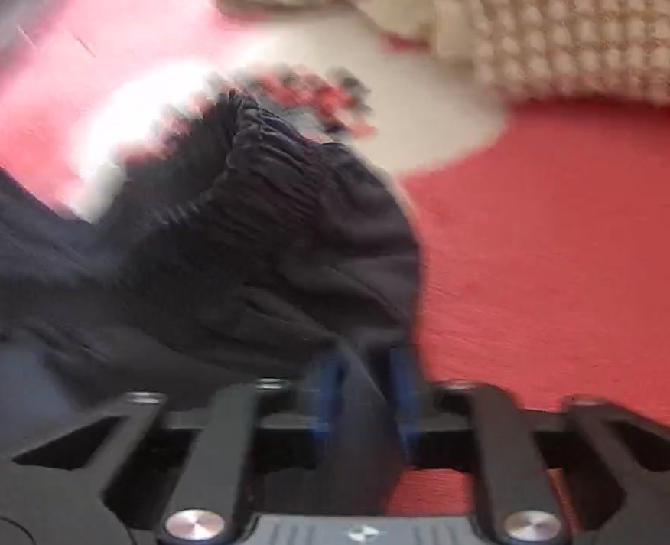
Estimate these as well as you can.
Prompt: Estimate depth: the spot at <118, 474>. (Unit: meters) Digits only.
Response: 0.07

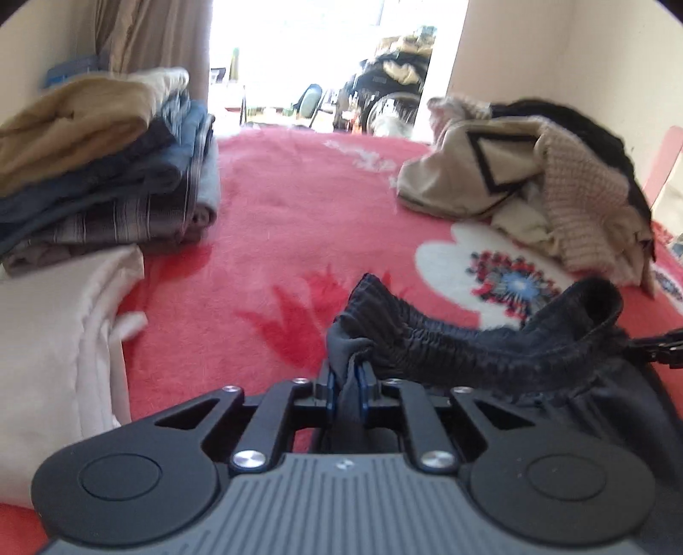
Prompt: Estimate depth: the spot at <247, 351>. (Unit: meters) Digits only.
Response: 0.19

